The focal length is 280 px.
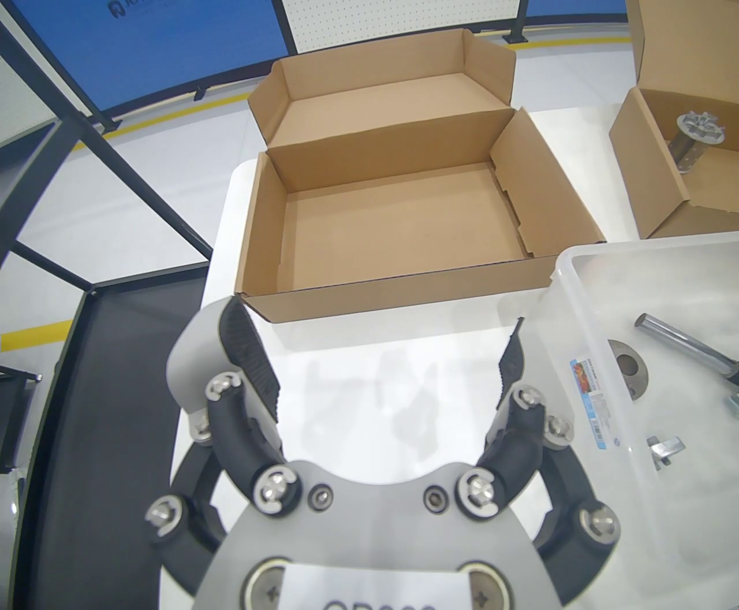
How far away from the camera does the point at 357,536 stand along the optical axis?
0.056 metres

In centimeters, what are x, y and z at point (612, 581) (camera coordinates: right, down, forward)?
(18.2, 19.9, 17.1)

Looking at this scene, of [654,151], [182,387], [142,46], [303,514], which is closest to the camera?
[303,514]

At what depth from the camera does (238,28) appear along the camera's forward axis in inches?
54.00

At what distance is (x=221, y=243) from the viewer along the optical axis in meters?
0.357

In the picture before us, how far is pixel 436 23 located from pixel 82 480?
2.311 m

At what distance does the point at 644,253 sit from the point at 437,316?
0.166 m

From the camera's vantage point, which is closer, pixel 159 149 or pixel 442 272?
pixel 442 272

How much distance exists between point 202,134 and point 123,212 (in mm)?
579

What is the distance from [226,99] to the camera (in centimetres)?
156.4

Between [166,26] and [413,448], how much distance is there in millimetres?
2172

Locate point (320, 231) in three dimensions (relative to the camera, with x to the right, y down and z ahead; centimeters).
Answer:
(-5.2, -9.6, 34.8)

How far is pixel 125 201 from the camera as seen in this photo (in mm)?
1231

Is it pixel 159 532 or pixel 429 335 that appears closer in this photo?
pixel 159 532

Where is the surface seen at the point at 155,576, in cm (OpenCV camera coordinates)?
(-26.5, 34.4, 31.8)

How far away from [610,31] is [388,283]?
256.9 centimetres

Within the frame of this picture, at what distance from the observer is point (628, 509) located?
142 millimetres

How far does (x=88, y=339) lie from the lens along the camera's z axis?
0.525 m

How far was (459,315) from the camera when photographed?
280 millimetres

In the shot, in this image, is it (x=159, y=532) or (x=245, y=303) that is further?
(x=245, y=303)

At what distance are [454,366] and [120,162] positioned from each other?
50.9cm

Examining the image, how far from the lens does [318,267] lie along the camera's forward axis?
1.068ft

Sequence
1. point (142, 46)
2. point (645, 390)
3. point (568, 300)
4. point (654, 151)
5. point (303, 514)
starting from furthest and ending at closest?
point (142, 46), point (654, 151), point (645, 390), point (568, 300), point (303, 514)
